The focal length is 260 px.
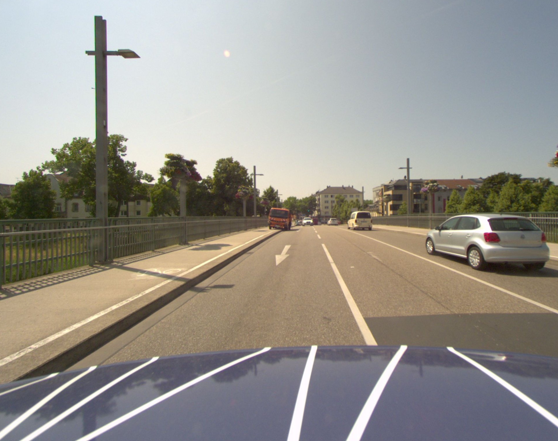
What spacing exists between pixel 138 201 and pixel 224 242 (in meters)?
70.3

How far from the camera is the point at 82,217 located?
71797 mm

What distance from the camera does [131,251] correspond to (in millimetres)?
9478

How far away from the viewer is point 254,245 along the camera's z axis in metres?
13.5

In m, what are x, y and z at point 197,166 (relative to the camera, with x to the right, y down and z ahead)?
(-3.95, -2.74, 13.91)

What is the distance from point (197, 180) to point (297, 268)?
793 centimetres

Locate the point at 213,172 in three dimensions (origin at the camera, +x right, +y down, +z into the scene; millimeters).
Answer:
(-13949, -10658, 60930)

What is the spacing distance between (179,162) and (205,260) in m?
5.24

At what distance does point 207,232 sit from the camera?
16.1m

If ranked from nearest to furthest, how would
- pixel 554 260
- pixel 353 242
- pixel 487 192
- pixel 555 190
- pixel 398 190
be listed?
pixel 554 260 < pixel 353 242 < pixel 555 190 < pixel 487 192 < pixel 398 190

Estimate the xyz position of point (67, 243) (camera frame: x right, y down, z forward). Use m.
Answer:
(-5.04, 0.55, 7.22)

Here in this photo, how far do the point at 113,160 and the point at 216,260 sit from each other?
5424cm

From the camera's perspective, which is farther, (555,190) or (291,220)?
(555,190)

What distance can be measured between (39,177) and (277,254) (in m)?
69.3

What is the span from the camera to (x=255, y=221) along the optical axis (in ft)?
96.9

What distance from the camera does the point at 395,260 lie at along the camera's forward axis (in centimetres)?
841

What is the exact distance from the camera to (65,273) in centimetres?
716

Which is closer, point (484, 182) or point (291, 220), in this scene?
point (291, 220)

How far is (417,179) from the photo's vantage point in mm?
71523

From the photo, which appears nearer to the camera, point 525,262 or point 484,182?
point 525,262

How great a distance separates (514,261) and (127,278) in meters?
8.88

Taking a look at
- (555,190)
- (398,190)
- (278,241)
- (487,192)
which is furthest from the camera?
(398,190)

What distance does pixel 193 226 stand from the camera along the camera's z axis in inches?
557
